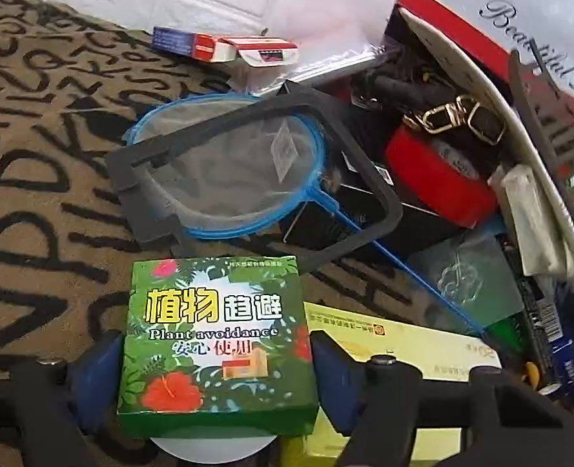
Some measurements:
Let me know the depth of pixel x=424, y=177.
[A] 15 cm [B] 40 cm [C] 25 cm [D] 9 cm
[C]
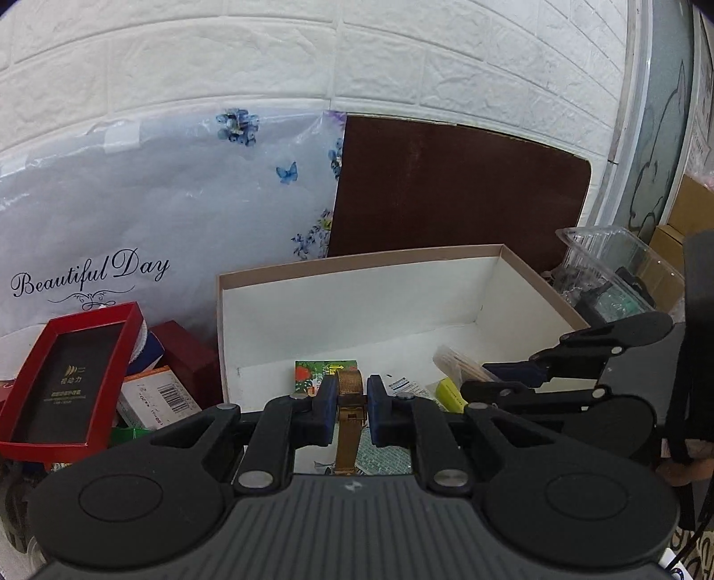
Let me know the depth of pixel x=566, y=56.
[A] 127 cm [B] 34 cm [C] 18 cm [D] 66 cm
[B]
